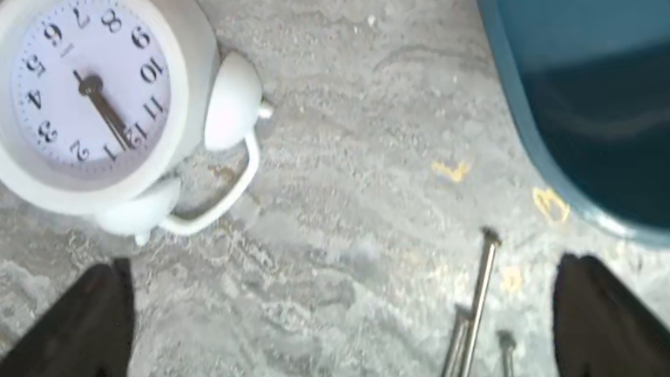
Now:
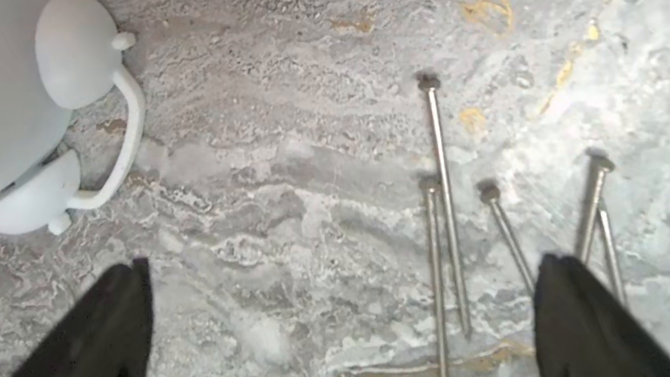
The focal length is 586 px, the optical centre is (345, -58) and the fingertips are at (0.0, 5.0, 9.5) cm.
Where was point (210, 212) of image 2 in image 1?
[274, 274]
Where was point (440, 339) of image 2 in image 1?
out of view
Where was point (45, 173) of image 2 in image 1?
[161, 192]
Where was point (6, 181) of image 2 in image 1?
[140, 190]
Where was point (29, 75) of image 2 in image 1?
[200, 113]
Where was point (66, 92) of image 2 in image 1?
[214, 136]
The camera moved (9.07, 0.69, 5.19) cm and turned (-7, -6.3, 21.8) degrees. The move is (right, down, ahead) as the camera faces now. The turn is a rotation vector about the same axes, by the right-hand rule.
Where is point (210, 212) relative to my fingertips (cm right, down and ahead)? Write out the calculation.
Match in image 1: (274, 274)
Lens distortion: small
Corrected for the turn = (274, 274) rotated by (7, 6.3, -21.8) degrees = (448, 178)
Disparity in x = 448 − 210 = 238 px
Pixels from centre = 448 − 345 = 103 px
Depth = (focal length × move right − pixels from centre × move ahead) ÷ disparity = (586 × 9.07 − 103 × 5.19) ÷ 238 = (5315.02 − 534.57) ÷ 238 = 4780.45 ÷ 238 = 20.1 cm
Right of the camera ≈ -4.6 cm
Down from the camera ≈ 8.7 cm
From the fingertips = (right, down, depth) − fingertips = (-4.6, 8.7, 20.1) − (0.0, 5.0, 9.5) = (-4.6, 3.7, 10.6) cm
Between the fingers? no
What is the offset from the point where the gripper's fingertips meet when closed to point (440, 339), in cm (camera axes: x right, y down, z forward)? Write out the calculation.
Match in image 1: out of view, so can't triangulate
Estimated depth ≈ 20.1 cm
Right of the camera ≈ 3.3 cm
Down from the camera ≈ 12.8 cm
From the fingertips = (right, down, depth) − fingertips = (3.3, 12.8, 20.1) − (0.0, 5.0, 9.5) = (3.3, 7.8, 10.6) cm
Between the fingers? no
